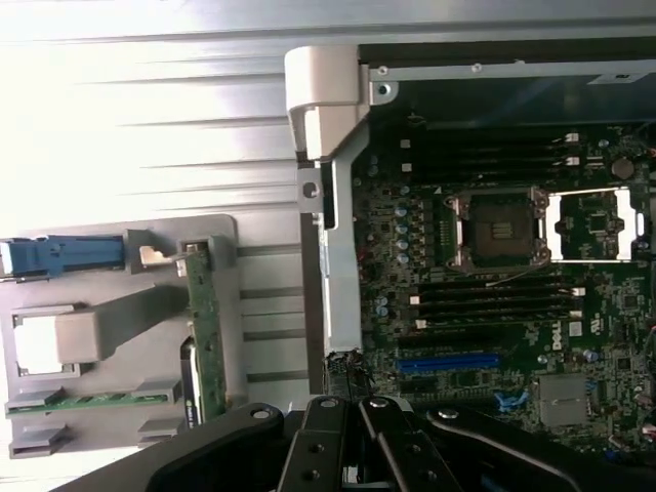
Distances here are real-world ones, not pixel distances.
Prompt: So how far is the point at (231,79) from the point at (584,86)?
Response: The distance is about 283 mm.

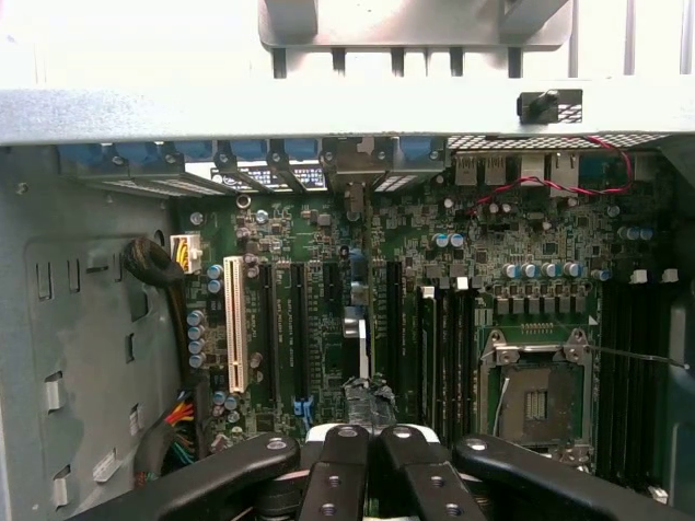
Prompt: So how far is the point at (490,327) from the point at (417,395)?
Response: The distance is about 66 mm.

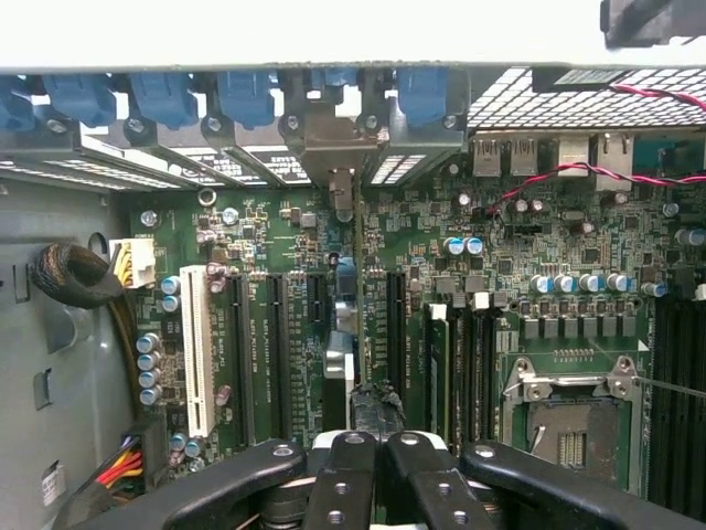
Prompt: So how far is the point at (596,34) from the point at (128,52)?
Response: The distance is about 79 mm.

